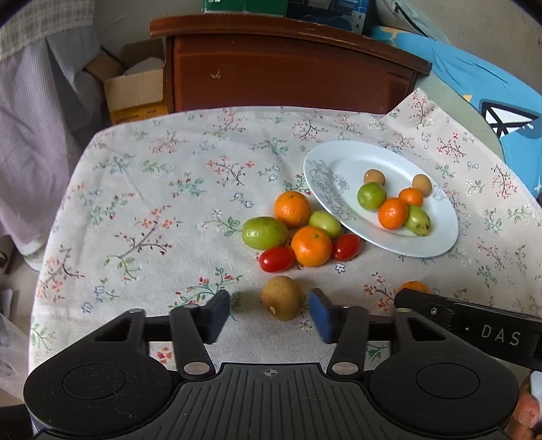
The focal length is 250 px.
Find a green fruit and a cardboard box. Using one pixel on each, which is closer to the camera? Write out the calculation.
Green fruit: at (262, 233), depth ≈ 19.3 cm
Cardboard box: at (134, 96), depth ≈ 38.8 cm
Depths: 19.3 < 38.8
Closer: green fruit
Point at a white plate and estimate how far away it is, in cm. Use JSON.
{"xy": [335, 167], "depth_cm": 29.6}
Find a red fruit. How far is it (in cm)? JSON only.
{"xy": [347, 246], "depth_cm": 20.4}
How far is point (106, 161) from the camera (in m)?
0.261
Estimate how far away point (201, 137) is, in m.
0.316
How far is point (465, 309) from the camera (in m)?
0.091
